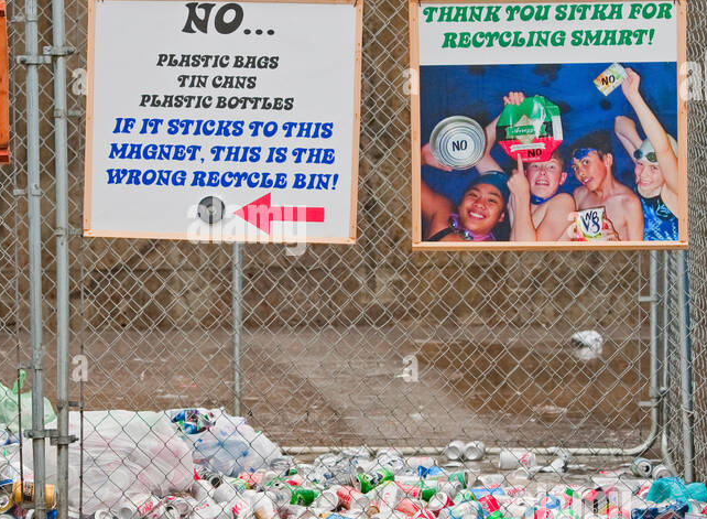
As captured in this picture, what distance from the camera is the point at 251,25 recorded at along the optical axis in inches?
246

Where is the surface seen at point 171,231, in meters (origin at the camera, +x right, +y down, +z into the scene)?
(-0.67, -0.10, 6.20)

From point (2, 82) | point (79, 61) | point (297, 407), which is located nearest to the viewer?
point (2, 82)

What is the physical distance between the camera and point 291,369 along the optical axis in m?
10.1

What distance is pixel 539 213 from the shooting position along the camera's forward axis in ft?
20.9

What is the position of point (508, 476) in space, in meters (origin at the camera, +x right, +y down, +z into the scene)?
(0.70, 0.98, 7.67)

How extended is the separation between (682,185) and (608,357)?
14.0 ft

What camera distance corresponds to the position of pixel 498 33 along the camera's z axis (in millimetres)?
6354

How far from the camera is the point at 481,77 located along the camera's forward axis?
6.37 metres

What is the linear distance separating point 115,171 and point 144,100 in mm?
284

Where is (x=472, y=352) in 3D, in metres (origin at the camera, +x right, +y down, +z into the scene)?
(0.75, 0.58, 10.59)

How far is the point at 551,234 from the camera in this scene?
6.37 meters

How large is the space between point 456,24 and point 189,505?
82.8 inches

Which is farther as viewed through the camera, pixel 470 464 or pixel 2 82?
pixel 470 464

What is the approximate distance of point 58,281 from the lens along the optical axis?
6154 millimetres

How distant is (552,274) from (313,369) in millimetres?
1950

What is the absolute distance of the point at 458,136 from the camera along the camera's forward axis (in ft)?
20.9

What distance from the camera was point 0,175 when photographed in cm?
1076

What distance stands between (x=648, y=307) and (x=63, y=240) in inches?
206

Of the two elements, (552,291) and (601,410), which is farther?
(552,291)

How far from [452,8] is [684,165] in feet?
3.43

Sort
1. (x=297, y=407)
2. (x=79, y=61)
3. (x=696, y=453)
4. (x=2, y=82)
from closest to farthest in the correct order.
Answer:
(x=2, y=82) → (x=696, y=453) → (x=297, y=407) → (x=79, y=61)

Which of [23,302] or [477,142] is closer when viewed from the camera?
[477,142]
